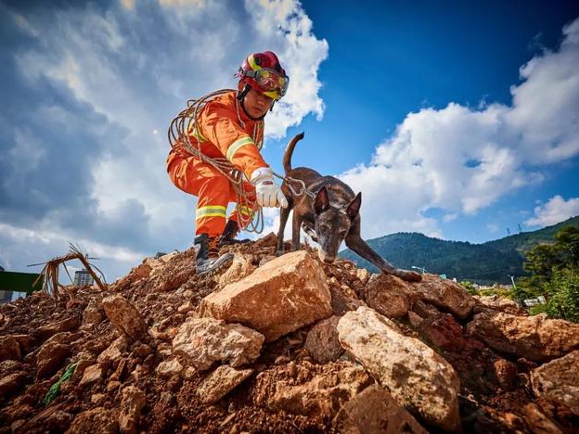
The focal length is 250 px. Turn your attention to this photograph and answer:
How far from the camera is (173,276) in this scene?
3518 mm

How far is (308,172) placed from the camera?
5.33 metres

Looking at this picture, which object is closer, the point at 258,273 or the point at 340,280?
the point at 258,273

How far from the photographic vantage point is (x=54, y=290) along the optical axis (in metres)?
3.78

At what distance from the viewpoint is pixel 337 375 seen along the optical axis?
1656 millimetres

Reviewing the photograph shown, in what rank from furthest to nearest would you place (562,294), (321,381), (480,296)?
(562,294) > (480,296) > (321,381)

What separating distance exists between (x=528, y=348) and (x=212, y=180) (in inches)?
162

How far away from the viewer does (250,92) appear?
4.13 m

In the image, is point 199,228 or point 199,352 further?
point 199,228

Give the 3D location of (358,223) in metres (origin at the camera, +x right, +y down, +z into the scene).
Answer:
(1.20, 0.10, 4.26)

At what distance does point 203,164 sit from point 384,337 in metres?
3.52

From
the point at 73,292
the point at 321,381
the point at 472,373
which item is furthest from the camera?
the point at 73,292

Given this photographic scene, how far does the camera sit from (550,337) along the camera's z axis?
2.17 meters

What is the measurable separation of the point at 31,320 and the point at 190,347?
11.0 feet

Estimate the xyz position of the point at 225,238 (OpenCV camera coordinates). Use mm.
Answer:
(-1335, 447, 5130)

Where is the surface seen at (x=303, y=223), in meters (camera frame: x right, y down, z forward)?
(0.29, 0.14, 4.97)

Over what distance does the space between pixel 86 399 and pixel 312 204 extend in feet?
11.5

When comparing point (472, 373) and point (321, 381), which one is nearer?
point (321, 381)

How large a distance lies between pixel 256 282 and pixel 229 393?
0.80 meters

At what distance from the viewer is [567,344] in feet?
6.90

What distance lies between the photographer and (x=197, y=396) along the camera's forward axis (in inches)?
67.5

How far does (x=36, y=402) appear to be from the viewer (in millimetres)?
1961

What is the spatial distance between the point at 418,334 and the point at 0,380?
3807mm
